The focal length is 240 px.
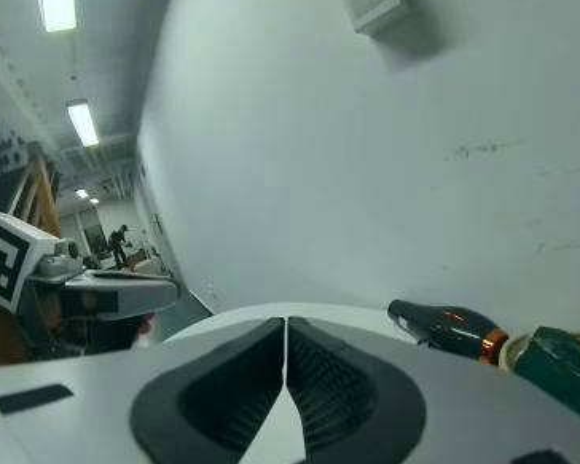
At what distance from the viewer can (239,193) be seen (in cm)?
87.0

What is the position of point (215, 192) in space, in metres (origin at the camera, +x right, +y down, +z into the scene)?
(-0.335, -0.177, 1.047)

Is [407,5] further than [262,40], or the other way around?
[262,40]

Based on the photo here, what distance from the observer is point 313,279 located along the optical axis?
699 millimetres

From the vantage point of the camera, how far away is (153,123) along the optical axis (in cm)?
163.3

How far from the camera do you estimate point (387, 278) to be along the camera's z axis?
1.579 ft

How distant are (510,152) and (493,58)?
12.6 centimetres

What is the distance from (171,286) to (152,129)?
2071 mm

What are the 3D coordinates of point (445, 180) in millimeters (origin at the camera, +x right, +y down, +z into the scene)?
(239, -74, 327)

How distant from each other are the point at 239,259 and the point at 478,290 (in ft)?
3.056

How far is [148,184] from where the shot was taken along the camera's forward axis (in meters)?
2.683

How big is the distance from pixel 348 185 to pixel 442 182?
7.40 inches

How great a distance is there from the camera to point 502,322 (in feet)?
1.041

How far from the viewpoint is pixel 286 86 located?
0.500m

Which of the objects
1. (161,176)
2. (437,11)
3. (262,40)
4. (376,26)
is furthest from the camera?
(161,176)

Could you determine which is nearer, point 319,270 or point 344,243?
point 344,243

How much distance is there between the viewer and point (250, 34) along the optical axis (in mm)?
514

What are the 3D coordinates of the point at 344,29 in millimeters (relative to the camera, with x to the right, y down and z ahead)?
(99, -358, 337)

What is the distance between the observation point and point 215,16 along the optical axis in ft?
1.949

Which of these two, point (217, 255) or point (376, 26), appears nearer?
point (376, 26)

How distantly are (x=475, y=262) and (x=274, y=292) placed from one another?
0.723m

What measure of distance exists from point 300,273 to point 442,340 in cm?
47.2

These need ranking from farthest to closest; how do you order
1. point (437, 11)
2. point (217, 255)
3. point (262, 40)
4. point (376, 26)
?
1. point (217, 255)
2. point (262, 40)
3. point (376, 26)
4. point (437, 11)
